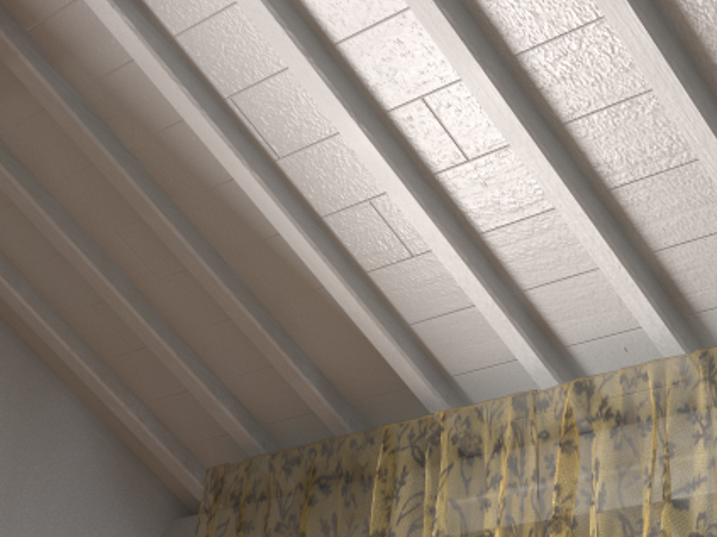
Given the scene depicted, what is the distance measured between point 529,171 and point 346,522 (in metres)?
11.4

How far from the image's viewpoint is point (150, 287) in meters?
4.74

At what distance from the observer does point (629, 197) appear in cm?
359

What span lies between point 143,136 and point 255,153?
376mm

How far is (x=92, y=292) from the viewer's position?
193 inches

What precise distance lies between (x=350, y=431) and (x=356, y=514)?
392 inches

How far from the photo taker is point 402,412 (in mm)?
4579

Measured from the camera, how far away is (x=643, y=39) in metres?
3.20

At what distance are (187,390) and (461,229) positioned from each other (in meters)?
1.48

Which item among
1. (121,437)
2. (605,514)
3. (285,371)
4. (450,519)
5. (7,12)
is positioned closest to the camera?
(7,12)

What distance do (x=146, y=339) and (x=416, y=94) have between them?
152 centimetres

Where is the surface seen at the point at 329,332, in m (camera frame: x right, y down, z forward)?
(-0.08, 0.19, 4.48)

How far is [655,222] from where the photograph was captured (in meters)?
3.61

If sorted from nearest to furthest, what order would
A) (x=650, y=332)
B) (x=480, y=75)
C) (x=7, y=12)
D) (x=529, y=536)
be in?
(x=480, y=75)
(x=650, y=332)
(x=7, y=12)
(x=529, y=536)

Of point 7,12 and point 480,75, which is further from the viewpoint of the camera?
point 7,12

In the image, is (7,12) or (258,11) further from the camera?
(7,12)

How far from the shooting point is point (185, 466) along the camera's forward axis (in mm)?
5258

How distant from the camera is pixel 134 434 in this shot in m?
5.24

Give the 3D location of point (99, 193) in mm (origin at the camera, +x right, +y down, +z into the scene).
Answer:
(-755, -215, 4542)

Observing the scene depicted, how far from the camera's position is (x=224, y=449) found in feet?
17.0

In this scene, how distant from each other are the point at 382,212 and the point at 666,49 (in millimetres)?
1066

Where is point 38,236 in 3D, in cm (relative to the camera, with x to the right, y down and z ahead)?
(-99, -10, 483)

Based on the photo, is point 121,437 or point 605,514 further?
point 605,514
